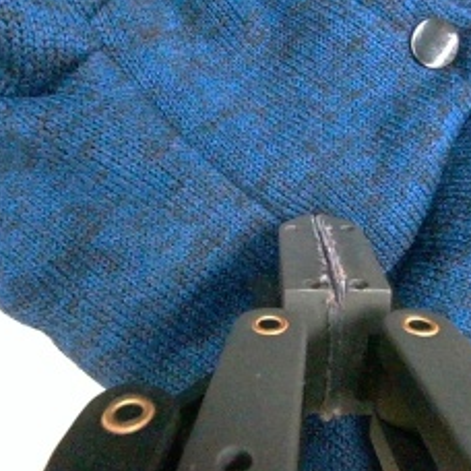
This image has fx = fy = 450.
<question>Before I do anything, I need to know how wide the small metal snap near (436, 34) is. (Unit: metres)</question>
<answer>Roughly 0.013 metres.</answer>
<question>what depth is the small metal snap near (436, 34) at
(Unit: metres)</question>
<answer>Roughly 0.128 metres.</answer>
